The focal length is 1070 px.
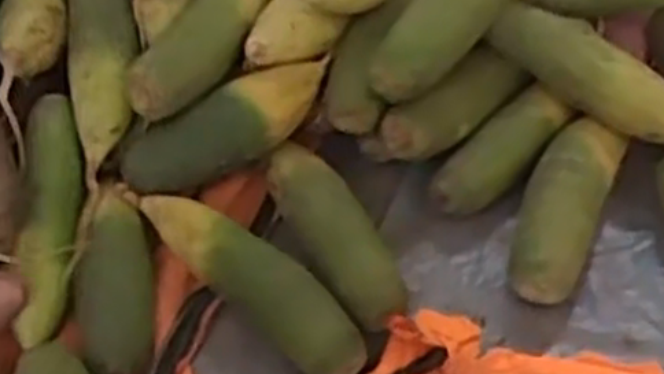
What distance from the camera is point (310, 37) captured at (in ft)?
2.826

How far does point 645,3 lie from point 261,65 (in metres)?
0.321

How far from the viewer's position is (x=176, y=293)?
837mm

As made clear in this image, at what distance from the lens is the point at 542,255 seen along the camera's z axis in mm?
769

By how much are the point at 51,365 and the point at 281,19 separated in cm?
31.4

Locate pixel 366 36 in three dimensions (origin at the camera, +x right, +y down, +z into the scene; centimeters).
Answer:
(2.8, -12.0, 85.1)

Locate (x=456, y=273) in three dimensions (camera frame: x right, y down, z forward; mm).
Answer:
(98, 68, 845)

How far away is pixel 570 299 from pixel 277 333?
0.222m

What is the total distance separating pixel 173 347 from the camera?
0.791 m

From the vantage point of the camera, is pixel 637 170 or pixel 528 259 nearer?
pixel 528 259

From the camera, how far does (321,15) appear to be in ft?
2.803

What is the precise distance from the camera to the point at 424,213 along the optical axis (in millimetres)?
866

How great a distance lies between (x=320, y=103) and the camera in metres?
0.879

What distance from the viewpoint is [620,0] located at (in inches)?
34.68

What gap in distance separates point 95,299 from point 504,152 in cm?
33.8

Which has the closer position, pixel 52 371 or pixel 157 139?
pixel 52 371

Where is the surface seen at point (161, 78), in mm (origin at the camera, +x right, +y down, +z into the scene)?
(-131, -83, 829)

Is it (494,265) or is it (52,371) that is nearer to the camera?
(52,371)

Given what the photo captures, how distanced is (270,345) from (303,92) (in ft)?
0.679

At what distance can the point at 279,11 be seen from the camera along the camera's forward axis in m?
0.841

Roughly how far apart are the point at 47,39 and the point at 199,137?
0.153m
